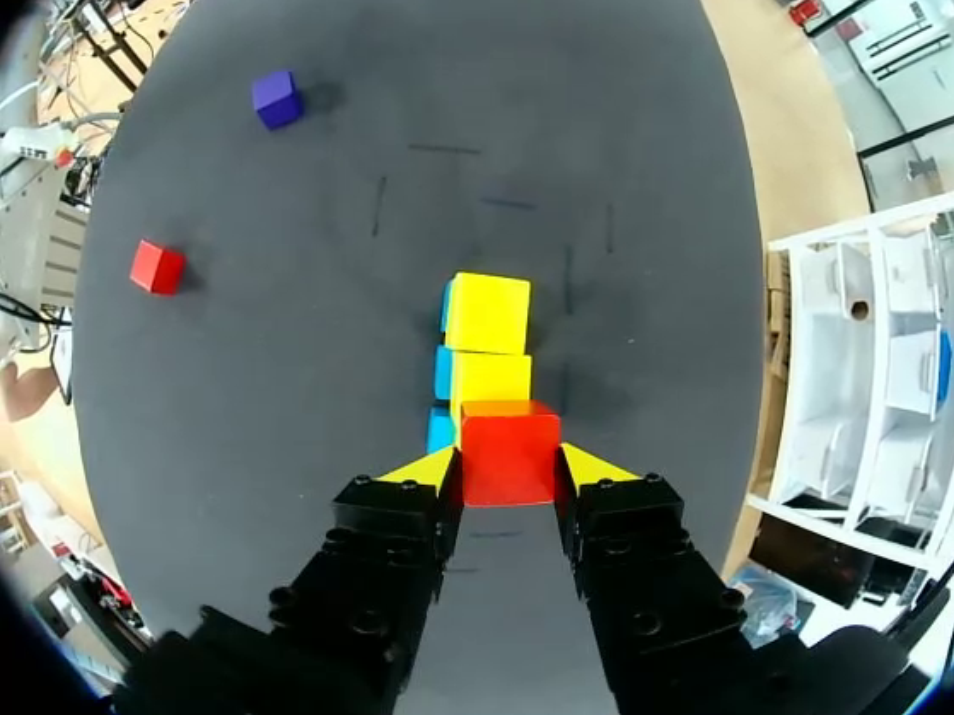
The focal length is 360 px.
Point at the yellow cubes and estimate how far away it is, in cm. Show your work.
Pixel: (488, 311)
Endpoints: (482, 352), (489, 275)
Size in pixels = sqrt((489 - 482)^2 + (352 - 275)^2) = 77 px
Physical size: about 3.0 cm
Depth = focal length * physical size / size in pixels = 360 * 3.0 / 77 = 14.0 cm
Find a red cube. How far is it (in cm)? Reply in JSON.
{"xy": [507, 453], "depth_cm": 10.3}
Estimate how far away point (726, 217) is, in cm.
28.7
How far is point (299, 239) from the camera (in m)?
0.200
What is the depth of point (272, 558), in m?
0.177
